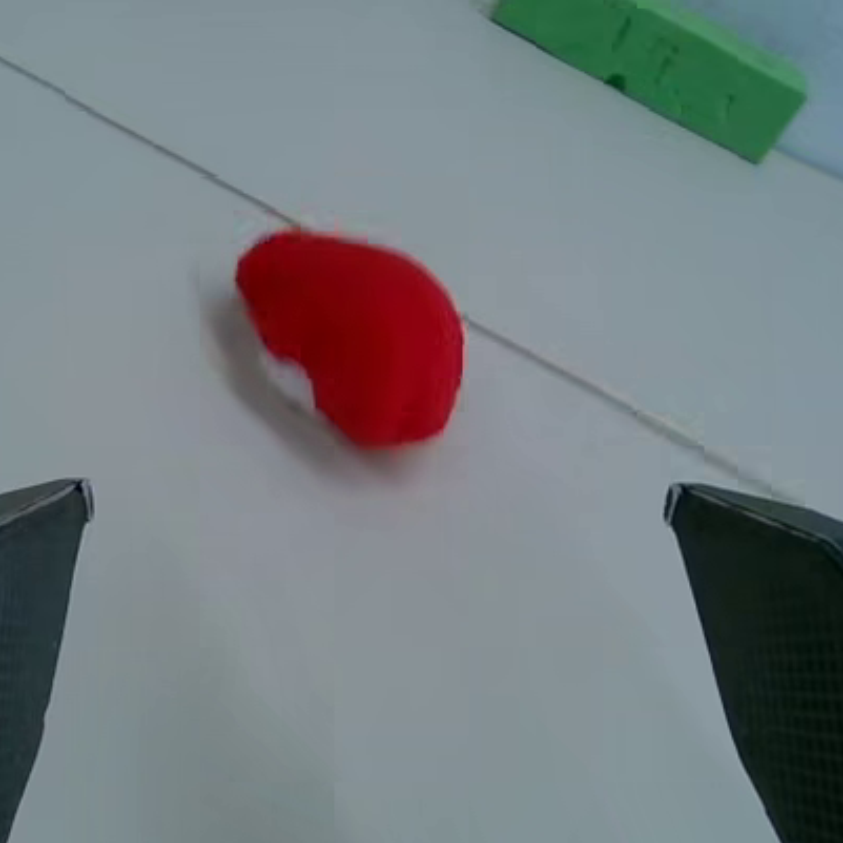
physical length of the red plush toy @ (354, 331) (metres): 0.068
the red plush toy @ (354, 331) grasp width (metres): 0.042
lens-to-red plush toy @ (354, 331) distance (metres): 0.203
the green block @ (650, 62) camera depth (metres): 0.508
